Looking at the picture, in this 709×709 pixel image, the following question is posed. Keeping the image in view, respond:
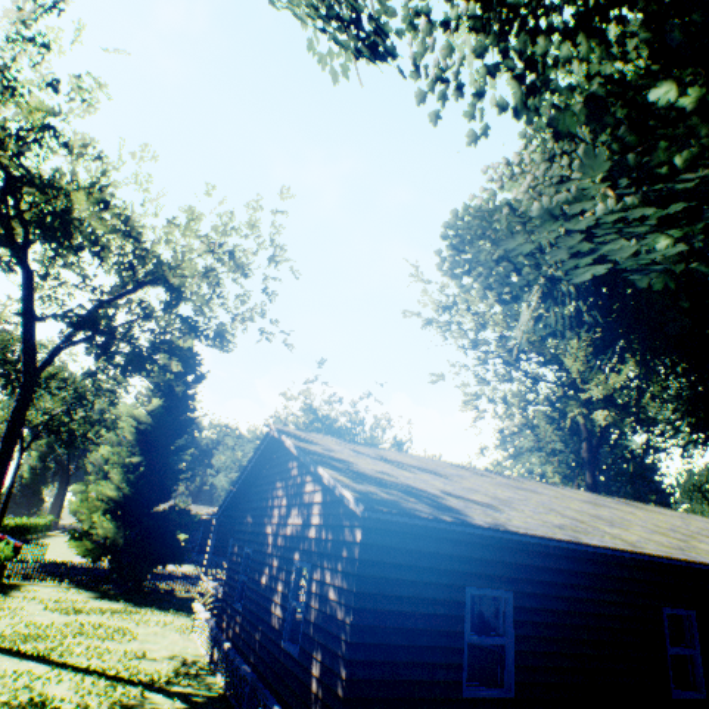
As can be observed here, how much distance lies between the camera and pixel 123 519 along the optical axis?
28.1m

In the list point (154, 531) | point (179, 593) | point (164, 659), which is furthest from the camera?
point (179, 593)

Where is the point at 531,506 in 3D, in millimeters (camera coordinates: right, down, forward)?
(3801, 3283, 10081)

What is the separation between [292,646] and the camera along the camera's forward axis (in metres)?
9.03

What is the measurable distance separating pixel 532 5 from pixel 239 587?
15408 mm

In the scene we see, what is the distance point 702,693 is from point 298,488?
9.39 m

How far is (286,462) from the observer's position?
497 inches

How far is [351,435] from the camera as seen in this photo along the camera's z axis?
55.7 m

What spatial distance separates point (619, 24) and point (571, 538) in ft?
27.2

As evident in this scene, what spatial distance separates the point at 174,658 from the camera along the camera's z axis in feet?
49.4

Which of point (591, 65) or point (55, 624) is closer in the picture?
point (591, 65)

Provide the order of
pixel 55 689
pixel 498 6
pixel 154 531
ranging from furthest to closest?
pixel 154 531 → pixel 55 689 → pixel 498 6

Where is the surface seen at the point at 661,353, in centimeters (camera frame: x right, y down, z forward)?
(941, -1, 1440)

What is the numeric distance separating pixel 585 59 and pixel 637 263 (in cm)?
332

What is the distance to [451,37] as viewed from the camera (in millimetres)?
9536

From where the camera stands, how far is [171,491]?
2822cm

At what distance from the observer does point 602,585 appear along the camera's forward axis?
366 inches

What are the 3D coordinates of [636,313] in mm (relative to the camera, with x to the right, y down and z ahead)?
(8069, -1154, 13460)

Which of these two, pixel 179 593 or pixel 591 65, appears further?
pixel 179 593

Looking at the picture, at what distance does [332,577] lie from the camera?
8.13 m

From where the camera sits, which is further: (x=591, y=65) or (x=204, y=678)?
(x=204, y=678)

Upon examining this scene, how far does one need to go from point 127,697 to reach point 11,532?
53794 millimetres

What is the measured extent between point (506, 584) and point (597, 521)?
11.1ft
